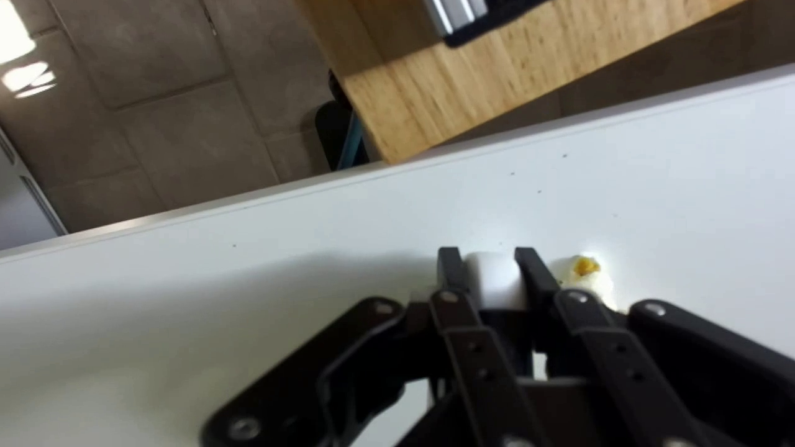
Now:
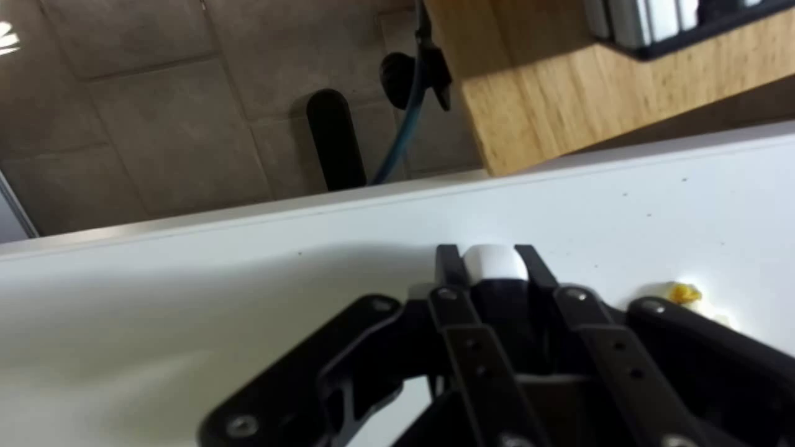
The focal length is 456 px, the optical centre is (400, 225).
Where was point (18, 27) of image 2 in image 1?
[53, 65]
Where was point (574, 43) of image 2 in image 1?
[433, 37]
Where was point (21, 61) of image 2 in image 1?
[58, 96]
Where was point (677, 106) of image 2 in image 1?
[540, 87]
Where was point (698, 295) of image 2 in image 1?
[598, 267]
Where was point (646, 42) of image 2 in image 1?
[448, 31]
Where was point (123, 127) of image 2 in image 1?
[150, 150]
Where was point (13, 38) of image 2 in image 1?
[50, 76]
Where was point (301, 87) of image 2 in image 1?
[309, 100]
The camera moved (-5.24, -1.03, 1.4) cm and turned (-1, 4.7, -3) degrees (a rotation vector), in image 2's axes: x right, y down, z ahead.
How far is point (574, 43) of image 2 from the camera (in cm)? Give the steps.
Same point in image 1: (433, 37)
Lens distortion: small
With the camera's turn undone = (433, 37) rotated by (1, -4.7, 3) degrees = (406, 29)
Shift in x = 406 - 574 = -168 px
Pixels from centre = 406 - 400 = 6 px
Depth = (focal length × move right - pixels from centre × move ahead) / shift = (456 × (-5.24) - 6 × 1.4) / (-168) = (-2389.44 - 8.4) / (-168) = -2397.84 / (-168) = 14.3 cm
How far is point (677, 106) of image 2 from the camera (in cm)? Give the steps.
Same point in image 1: (540, 87)
Lens distortion: small
With the camera's turn undone = (540, 87) rotated by (1, -4.7, 3) degrees = (508, 88)
Shift in x = 508 - 677 = -169 px
Pixels from centre = 508 - 400 = 108 px
Depth = (focal length × move right - pixels from centre × move ahead) / shift = (456 × (-5.24) - 108 × 1.4) / (-169) = (-2389.44 - 151.2) / (-169) = -2540.64 / (-169) = 15.0 cm
